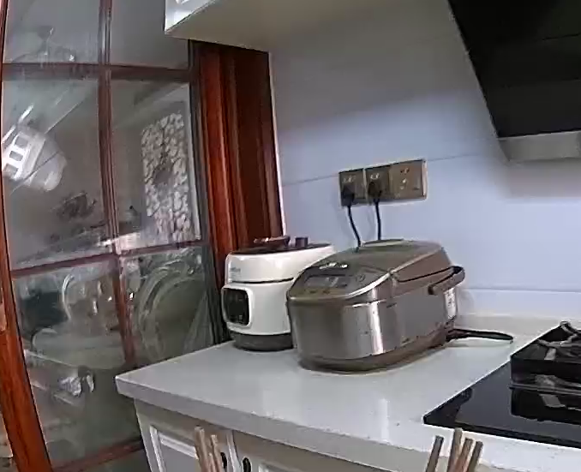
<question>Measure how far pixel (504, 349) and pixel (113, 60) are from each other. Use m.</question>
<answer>roughly 1.222 m</answer>
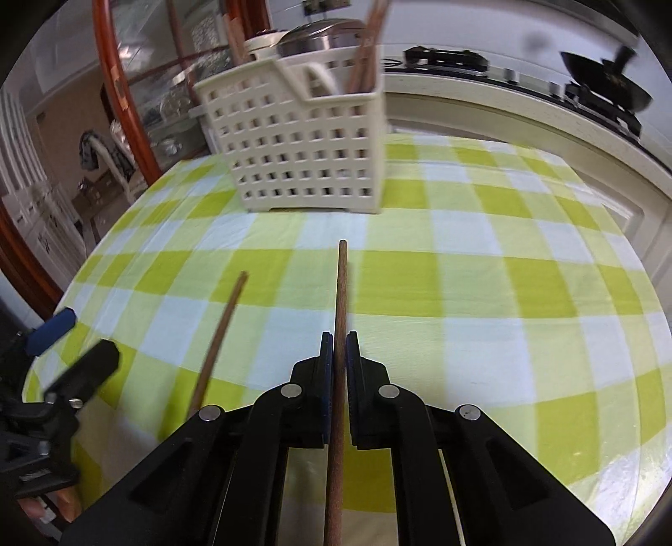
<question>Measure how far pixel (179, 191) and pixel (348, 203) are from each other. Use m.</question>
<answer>roughly 0.310 m</answer>
